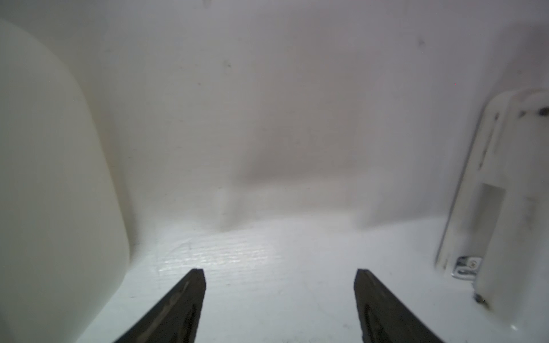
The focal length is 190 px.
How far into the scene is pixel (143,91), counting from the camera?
3.8 inches
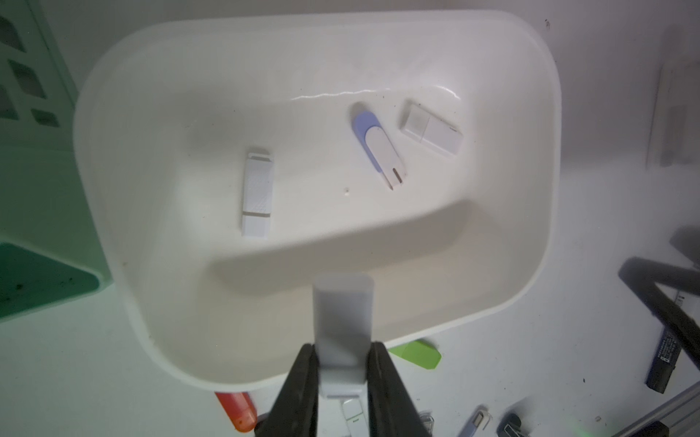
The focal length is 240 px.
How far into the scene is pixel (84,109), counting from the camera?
3.8 inches
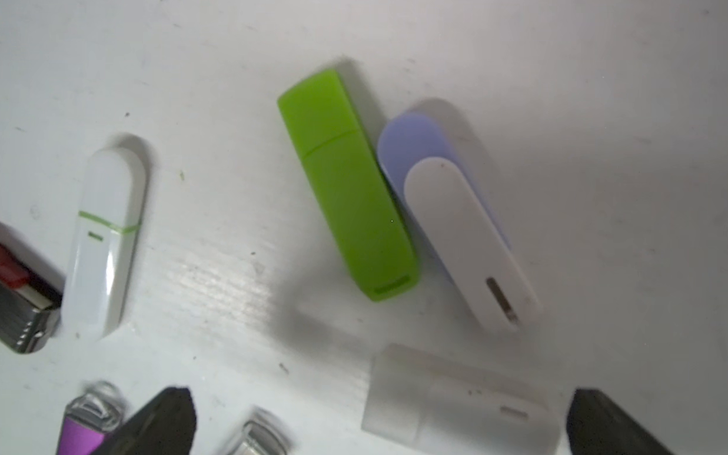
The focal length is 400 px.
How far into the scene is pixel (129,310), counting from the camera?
5.1 inches
